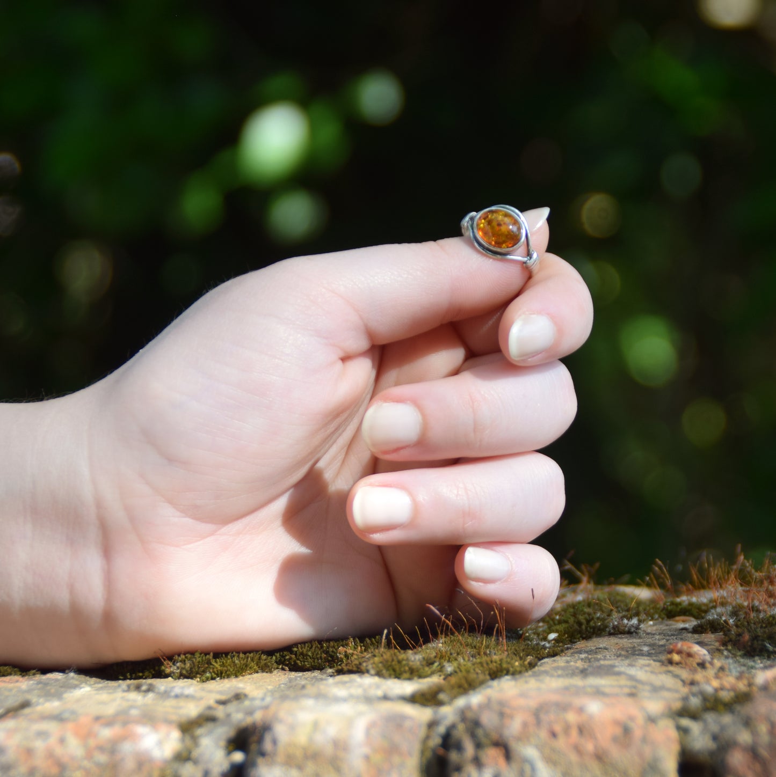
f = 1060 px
Prompt: How far do you reckon the orange amber gemstone seen at [499, 228] is from pixel [494, 459]? Answer in centimetres. Roughly is fine.
Response: 5 cm

Prompt: Tell me how far it is between the silver ring seen at [501, 234] and pixel [320, 338]. Answer in centimetres. Roughly is fine.
Response: 4 cm

Prompt: Estimate the distance between the camera and pixel [274, 343]. Answer in centimetres. Roughly is fine.
Response: 20 cm

